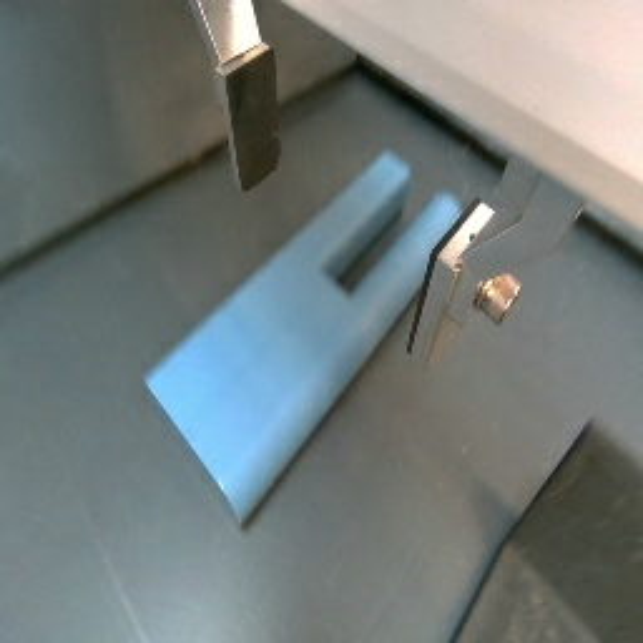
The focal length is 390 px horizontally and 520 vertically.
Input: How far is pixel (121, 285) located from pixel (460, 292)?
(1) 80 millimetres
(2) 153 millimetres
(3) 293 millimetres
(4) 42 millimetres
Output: 2
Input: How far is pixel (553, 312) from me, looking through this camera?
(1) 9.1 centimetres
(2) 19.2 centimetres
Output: 2
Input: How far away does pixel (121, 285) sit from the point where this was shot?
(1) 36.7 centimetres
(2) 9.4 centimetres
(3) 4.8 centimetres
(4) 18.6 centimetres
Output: 4
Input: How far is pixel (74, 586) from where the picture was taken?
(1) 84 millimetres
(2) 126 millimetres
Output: 2
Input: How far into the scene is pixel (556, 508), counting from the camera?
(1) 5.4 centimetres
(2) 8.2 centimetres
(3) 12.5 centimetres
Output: 3
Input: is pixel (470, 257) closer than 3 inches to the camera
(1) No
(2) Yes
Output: 1
